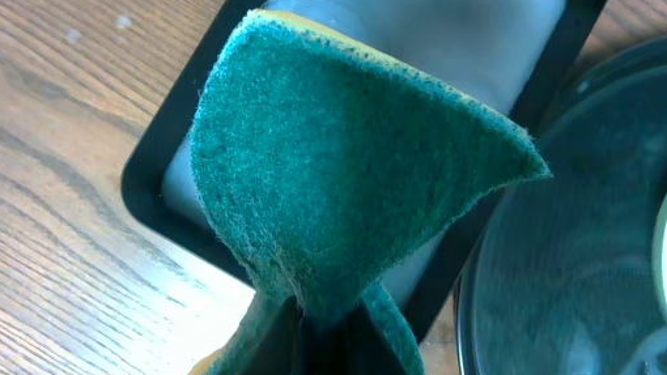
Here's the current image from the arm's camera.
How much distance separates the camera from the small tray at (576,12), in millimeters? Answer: Looks like 268 mm.
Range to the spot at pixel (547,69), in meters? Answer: That's 0.270 m.
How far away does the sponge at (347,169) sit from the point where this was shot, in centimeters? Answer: It's 8.4 cm away.
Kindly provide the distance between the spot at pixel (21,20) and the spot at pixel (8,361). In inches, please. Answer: 8.6 in or so.
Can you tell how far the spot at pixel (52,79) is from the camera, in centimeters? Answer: Its depth is about 26.6 cm.
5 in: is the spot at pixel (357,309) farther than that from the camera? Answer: No
